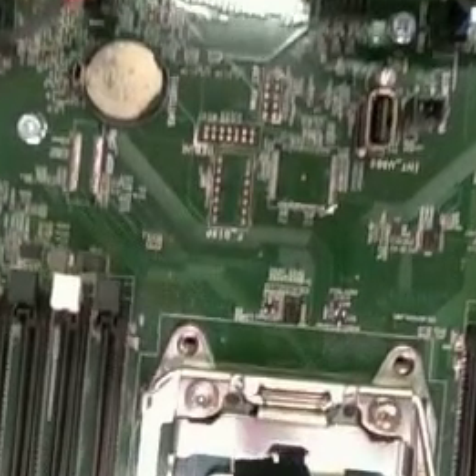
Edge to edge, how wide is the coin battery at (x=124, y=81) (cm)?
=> It's about 2.0 centimeters across.
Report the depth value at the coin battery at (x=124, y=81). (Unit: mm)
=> The coin battery at (x=124, y=81) sits about 185 millimeters away.
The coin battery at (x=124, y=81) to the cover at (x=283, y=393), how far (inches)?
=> My estimate is 3.5 inches.
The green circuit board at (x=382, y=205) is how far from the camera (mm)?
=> It's about 189 millimeters away.
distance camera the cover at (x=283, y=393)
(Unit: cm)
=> I'd estimate 18.2 centimeters.
